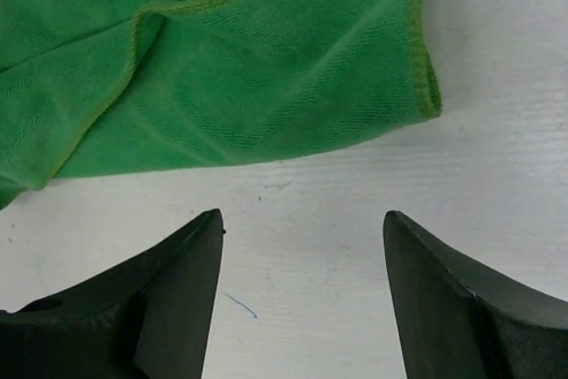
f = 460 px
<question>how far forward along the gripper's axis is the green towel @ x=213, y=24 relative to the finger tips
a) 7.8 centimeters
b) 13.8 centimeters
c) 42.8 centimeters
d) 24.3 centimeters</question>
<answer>a</answer>
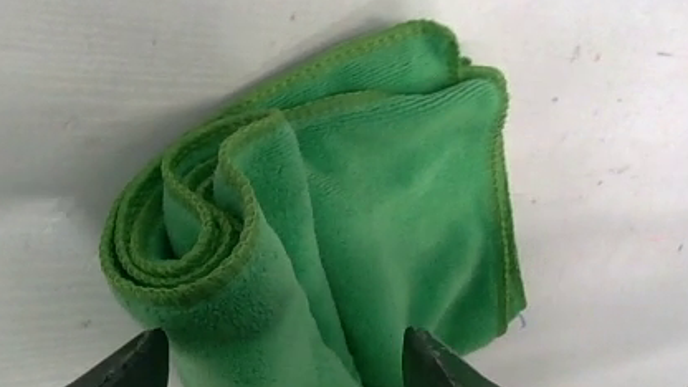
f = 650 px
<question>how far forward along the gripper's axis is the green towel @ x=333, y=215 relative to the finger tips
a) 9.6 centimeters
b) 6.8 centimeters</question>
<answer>b</answer>
